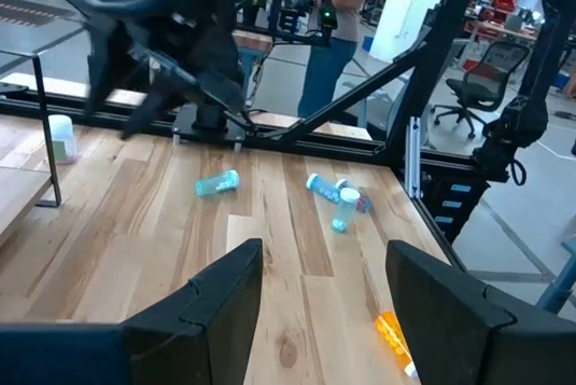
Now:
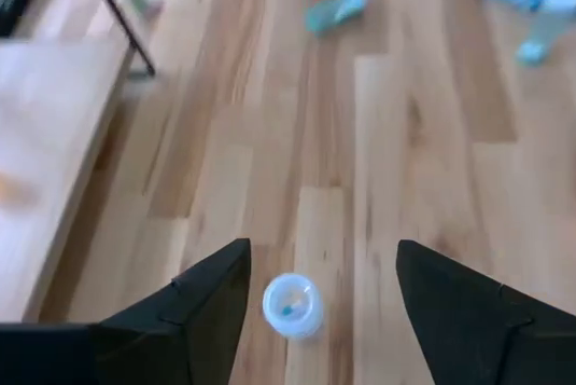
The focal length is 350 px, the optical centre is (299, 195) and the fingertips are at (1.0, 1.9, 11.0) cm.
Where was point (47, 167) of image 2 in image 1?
out of view
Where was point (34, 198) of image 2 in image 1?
out of view
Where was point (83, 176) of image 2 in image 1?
out of view
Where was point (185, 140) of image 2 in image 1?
[79, 257]
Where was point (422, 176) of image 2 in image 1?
[272, 293]
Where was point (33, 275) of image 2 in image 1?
out of view
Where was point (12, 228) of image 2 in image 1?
out of view
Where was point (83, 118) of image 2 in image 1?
out of view
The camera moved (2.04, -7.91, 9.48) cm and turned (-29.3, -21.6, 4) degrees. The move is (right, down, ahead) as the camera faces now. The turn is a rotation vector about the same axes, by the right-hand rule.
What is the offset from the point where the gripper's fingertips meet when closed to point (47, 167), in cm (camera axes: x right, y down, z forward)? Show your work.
In image 1: out of view, so can't triangulate
Estimated depth ≈ 26.2 cm
Right of the camera ≈ -19.1 cm
Down from the camera ≈ -2.1 cm
Offset = (right, down, depth) - fingertips = (-19.1, -2.1, 26.2) - (1.0, 1.9, 11.0) = (-20.1, -4.0, 15.2) cm
If I closed now, would that point be between the fingertips? no
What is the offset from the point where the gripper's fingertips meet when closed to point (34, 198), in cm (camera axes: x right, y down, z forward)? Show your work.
In image 1: out of view, so can't triangulate
Estimated depth ≈ 25.1 cm
Right of the camera ≈ -19.2 cm
Down from the camera ≈ 0.2 cm
Offset = (right, down, depth) - fingertips = (-19.2, 0.2, 25.1) - (1.0, 1.9, 11.0) = (-20.2, -1.7, 14.1) cm
If I closed now, would that point be between the fingertips? no
